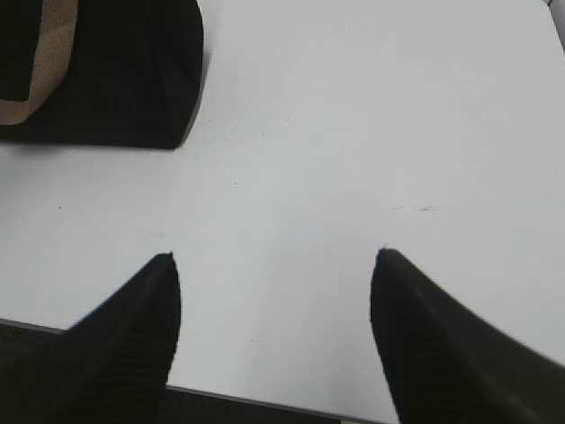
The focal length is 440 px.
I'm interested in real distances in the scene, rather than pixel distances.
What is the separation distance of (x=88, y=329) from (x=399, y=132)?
0.38 metres

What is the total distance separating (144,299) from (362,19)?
1.617 feet

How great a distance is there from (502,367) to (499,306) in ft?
0.98

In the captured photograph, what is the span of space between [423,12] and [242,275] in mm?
386

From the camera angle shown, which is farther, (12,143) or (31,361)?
(12,143)

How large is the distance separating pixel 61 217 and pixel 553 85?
0.49 meters

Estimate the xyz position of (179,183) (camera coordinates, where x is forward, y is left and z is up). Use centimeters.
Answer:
(38.6, 9.0, 2.5)

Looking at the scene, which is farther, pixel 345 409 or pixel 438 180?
pixel 438 180

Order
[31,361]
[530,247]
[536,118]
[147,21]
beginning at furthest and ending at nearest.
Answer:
[536,118] > [530,247] > [147,21] > [31,361]

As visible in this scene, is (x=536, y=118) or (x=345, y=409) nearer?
(x=345, y=409)

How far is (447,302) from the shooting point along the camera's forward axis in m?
0.09

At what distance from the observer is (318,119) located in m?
0.43

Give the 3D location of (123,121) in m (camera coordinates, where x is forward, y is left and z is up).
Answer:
(0.369, 0.133, 0.076)

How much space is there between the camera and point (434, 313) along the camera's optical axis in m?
0.09

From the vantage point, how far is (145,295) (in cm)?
9.4

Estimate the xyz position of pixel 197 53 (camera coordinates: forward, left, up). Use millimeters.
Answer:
(390, 76, 141)

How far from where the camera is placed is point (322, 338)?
12.71 inches

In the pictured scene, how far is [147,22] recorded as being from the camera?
29.2 cm

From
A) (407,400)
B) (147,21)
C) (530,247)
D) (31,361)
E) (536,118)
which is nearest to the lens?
(31,361)

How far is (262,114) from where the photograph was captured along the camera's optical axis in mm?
427

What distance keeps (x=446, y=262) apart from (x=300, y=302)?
0.12 meters

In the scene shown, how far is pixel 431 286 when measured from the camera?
98 mm

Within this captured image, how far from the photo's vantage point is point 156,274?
4.09 inches
